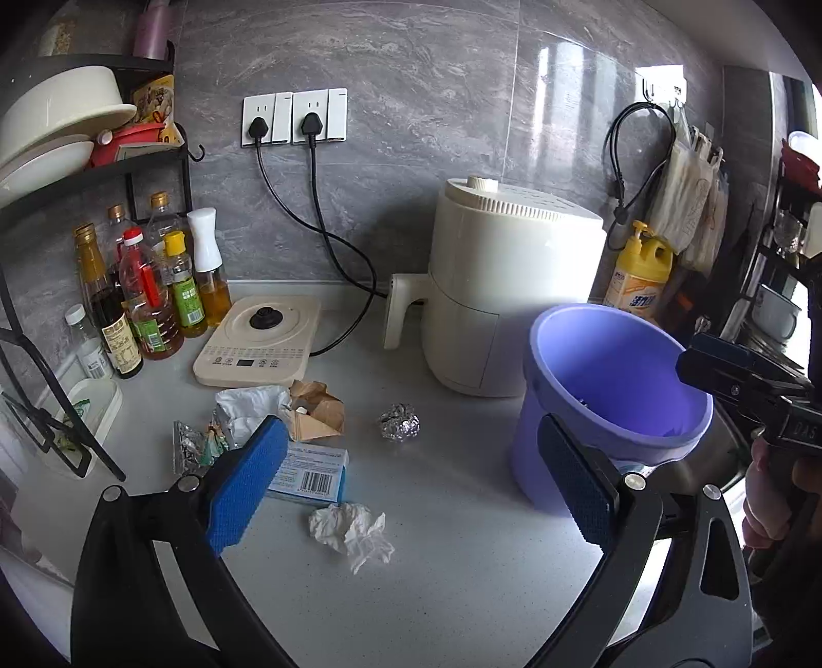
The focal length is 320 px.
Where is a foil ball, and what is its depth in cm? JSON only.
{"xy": [399, 423], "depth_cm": 33.0}
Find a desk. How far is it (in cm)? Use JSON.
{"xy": [463, 566], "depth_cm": 22.9}
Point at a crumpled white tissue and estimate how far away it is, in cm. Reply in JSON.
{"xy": [352, 532], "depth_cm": 24.4}
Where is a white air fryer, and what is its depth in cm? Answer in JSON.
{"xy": [509, 288], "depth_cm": 32.2}
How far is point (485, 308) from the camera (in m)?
0.338
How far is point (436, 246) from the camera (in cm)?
39.5
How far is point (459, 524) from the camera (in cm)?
26.8
